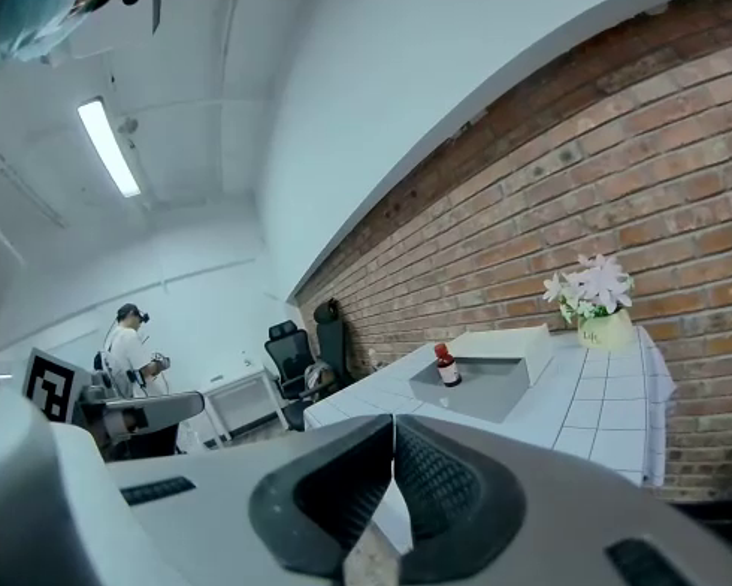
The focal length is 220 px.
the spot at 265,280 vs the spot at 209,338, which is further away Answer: spot at 265,280
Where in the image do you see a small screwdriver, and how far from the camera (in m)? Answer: small screwdriver not found
